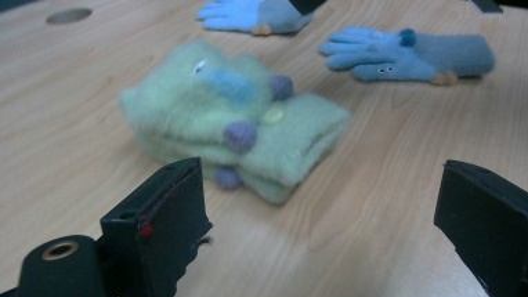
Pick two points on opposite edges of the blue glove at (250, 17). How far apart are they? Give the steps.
Physical size ≈ 12.7 cm
Opposite edges: (196, 17), (311, 17)
Apparent size = 311 - 196 = 115 px
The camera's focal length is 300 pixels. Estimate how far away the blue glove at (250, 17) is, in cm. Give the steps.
Distance from the camera = focal length × physical size / apparent size = 300 × 12.7 / 115 = 33.1 cm
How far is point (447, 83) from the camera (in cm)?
23.3
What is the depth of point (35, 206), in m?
0.166
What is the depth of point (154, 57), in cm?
27.9
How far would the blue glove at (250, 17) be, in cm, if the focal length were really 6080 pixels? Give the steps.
Distance from the camera = focal length × physical size / apparent size = 6080 × 12.7 / 115 = 671.4 cm
